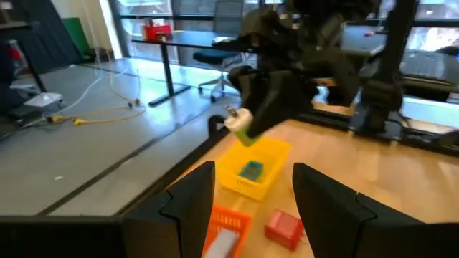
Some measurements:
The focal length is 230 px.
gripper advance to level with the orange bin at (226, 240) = 16 cm
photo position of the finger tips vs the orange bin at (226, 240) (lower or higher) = higher
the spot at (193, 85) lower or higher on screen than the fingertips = higher
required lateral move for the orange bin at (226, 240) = left
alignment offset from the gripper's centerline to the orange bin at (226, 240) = 2 cm to the left, 21 cm down
